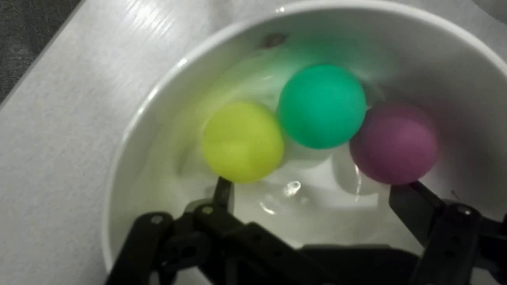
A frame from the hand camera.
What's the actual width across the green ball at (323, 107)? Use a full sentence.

From the image, the width of the green ball at (323, 107) is estimated at 0.040 m.

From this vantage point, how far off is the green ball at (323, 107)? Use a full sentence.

The green ball at (323, 107) appears at a camera distance of 0.125 m.

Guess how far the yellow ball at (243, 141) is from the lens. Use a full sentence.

Measured from the camera, the yellow ball at (243, 141) is 0.137 m away.

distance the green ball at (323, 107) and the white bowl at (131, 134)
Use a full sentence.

The Euclidean distance from the green ball at (323, 107) to the white bowl measures 0.078 m.

